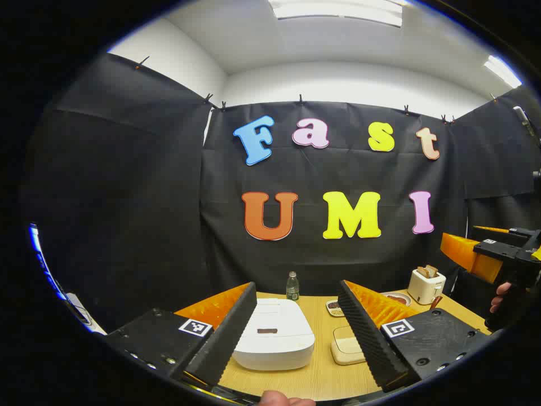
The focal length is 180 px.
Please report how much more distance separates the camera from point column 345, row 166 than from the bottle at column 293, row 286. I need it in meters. about 0.235m
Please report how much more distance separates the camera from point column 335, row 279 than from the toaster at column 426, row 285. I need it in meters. about 0.395m
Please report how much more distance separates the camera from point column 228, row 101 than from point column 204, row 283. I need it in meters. about 0.345m
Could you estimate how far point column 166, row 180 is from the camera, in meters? about 0.805m
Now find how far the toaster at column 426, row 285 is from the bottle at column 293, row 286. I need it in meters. about 0.587m
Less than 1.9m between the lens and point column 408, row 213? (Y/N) Y
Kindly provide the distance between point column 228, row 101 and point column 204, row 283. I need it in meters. about 1.526m
